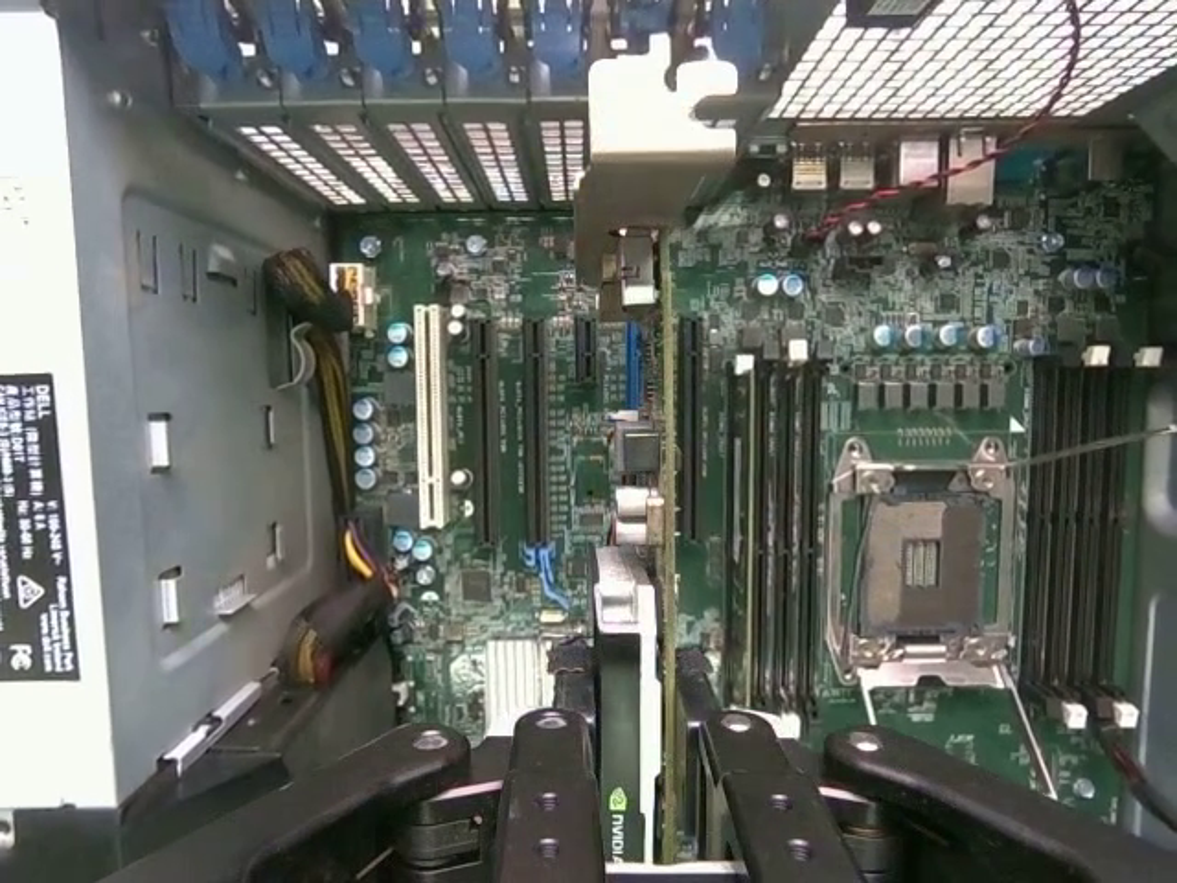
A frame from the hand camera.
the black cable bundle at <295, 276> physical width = 1.5 centimeters
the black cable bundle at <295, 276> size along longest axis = 3.0 centimeters
